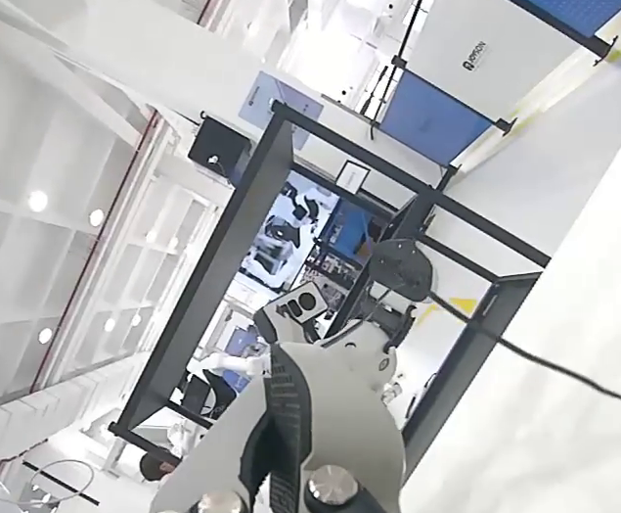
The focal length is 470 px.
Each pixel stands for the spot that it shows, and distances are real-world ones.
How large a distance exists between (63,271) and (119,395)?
1.691m

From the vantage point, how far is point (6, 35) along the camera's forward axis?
313.1 cm

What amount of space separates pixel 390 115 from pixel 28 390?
15.647ft

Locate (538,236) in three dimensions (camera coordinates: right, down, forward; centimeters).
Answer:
(102.6, -6.9, 219.5)

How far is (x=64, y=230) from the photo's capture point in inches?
182.08

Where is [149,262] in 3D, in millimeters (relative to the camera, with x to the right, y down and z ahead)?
(-1974, 136, 5719)

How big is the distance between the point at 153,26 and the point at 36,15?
2.532 ft

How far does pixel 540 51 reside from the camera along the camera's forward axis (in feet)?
10.081

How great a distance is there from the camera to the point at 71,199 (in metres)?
4.559

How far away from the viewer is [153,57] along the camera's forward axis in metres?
3.500

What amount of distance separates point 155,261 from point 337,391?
5.950m

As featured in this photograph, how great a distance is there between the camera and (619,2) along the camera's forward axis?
8.295 ft

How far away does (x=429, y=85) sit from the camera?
3874 mm

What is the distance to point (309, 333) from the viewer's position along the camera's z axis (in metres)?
0.445

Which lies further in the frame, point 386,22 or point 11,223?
point 386,22

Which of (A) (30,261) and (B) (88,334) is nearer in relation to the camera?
(A) (30,261)

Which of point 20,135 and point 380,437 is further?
point 20,135

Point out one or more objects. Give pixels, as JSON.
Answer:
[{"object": "zip tie", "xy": [554, 367]}]
